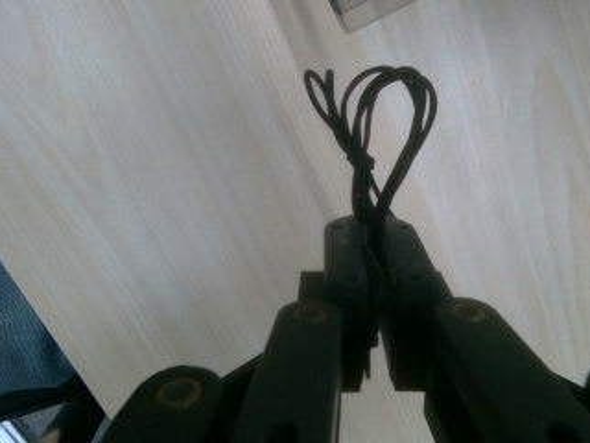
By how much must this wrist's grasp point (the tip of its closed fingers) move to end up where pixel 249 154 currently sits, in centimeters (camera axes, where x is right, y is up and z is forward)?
(-3.8, 3.8, 6.5)

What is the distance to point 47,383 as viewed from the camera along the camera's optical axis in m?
0.27

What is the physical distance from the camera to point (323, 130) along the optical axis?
0.560ft

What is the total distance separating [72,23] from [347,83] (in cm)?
11.2

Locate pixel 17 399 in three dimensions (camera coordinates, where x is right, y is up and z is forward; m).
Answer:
(-0.223, -0.144, 0.341)

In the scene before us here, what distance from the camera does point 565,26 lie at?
151 millimetres

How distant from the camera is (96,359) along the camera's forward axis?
0.21 meters

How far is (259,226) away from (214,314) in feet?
0.17

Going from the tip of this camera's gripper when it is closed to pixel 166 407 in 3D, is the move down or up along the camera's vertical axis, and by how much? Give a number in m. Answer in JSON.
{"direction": "down", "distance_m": 0.017}

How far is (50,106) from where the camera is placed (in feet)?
0.58

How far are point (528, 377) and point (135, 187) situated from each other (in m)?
0.17

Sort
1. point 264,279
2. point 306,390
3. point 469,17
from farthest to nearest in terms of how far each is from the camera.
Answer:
point 264,279
point 469,17
point 306,390

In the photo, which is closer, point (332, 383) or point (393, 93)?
point (332, 383)

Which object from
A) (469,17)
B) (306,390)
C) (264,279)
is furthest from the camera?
(264,279)

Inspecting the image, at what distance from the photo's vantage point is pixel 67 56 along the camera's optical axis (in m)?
0.17

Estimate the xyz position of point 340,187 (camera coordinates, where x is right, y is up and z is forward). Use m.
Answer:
(0.020, 0.015, 0.178)

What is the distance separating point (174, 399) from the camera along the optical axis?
57 millimetres

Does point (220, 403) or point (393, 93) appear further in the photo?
point (393, 93)

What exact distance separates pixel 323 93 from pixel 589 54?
0.11 m

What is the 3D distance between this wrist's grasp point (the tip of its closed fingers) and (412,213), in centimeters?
7.8

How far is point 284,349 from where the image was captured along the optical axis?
6.4 cm

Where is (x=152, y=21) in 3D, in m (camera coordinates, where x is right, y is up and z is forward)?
(-0.056, 0.079, 0.163)

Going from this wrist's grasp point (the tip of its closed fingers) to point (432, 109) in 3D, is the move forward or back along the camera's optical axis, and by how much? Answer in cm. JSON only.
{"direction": "forward", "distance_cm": 4.8}

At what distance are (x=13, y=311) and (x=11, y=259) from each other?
5.5 cm

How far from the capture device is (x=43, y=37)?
168 mm

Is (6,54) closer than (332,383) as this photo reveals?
No
